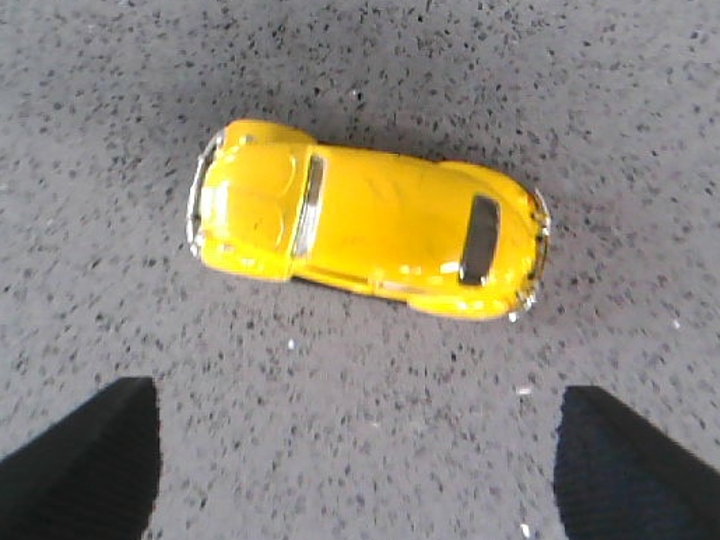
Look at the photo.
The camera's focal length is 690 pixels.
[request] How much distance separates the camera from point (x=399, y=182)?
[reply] It's 193 millimetres away.
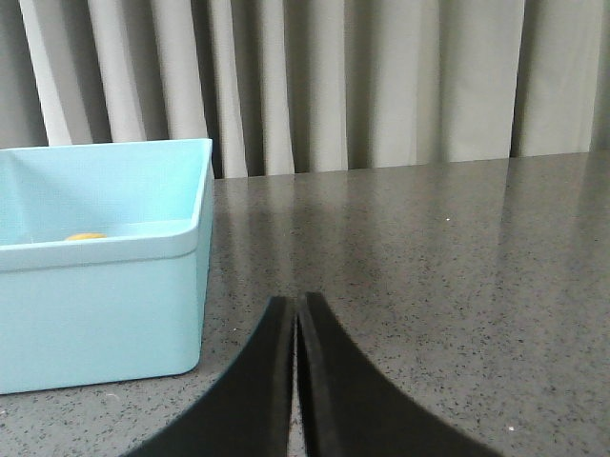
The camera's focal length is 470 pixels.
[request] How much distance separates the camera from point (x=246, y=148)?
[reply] It's 787 millimetres away.
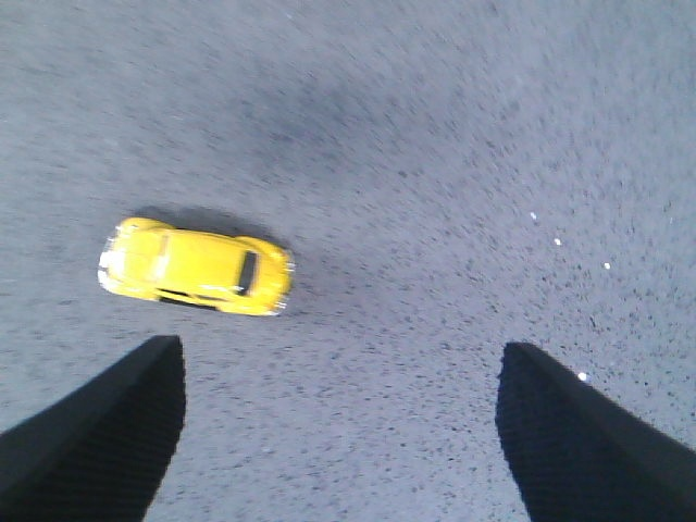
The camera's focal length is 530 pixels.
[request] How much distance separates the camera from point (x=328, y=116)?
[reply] It's 358 millimetres away.
